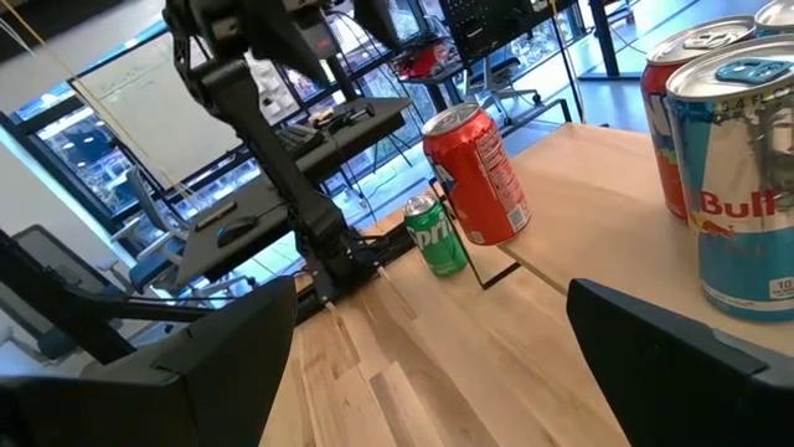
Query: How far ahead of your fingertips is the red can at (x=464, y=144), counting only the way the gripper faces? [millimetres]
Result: roughly 227 millimetres
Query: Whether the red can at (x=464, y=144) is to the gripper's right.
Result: yes
